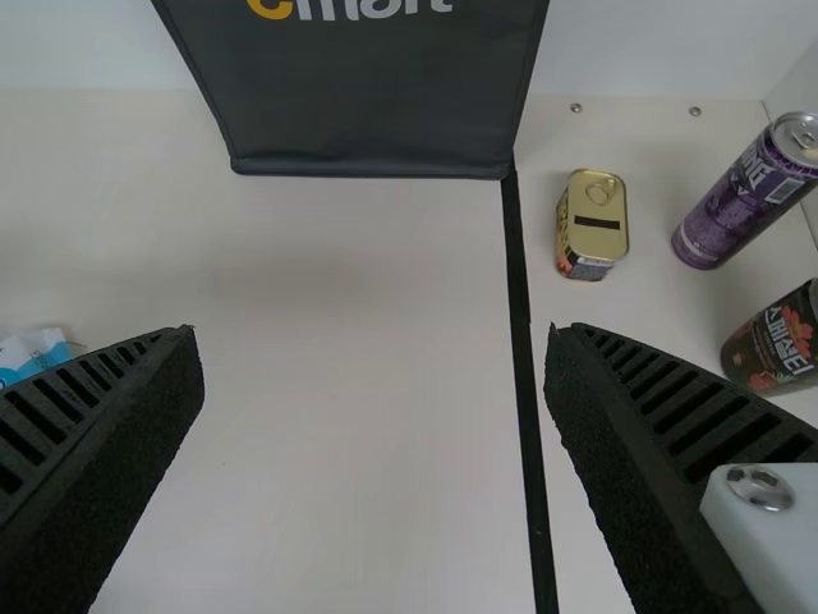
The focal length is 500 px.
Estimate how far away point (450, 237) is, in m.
0.508
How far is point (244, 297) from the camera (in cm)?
47.5
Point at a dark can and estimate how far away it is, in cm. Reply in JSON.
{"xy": [771, 352], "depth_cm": 39.0}
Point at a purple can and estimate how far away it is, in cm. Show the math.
Position in the image: (773, 173)
Opposite edges: (730, 168), (778, 217)
Size in the image = √((778 − 730)² + (217 − 168)²) = 69 px
Real size ≈ 5.5 cm
Distance = focal length × real size / size in the image = 500 × 5.5 / 69 = 39.9 cm
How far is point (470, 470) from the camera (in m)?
0.413
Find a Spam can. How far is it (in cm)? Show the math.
Position in the image: (592, 210)
Opposite edges: (592, 170), (592, 280)
Size in the image = 280 − 170 = 110 px
Real size ≈ 10.9 cm
Distance = focal length × real size / size in the image = 500 × 10.9 / 110 = 49.5 cm
